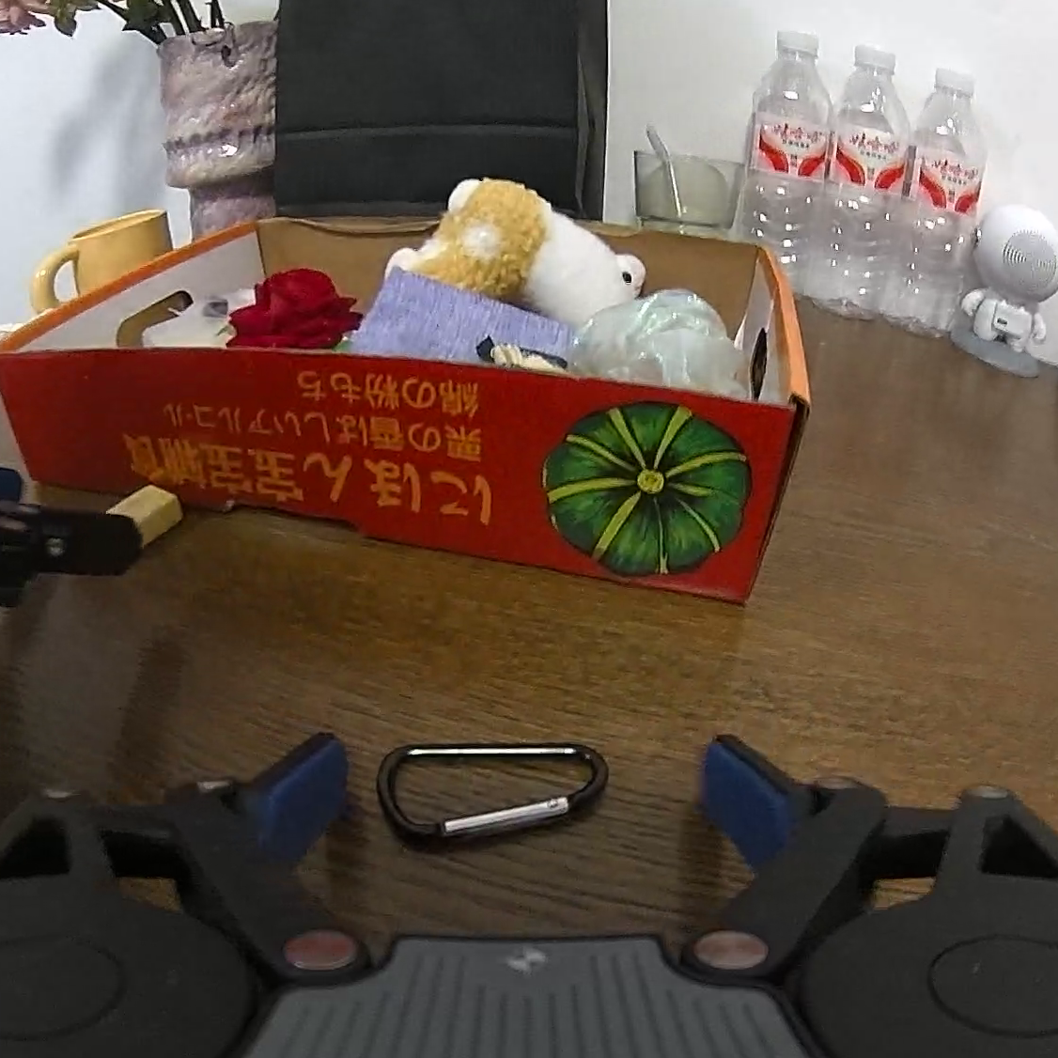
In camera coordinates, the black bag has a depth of 39.7 cm.
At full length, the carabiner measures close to 5.4 cm.
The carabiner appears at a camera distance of 15.7 cm.
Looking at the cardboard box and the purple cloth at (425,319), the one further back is the purple cloth.
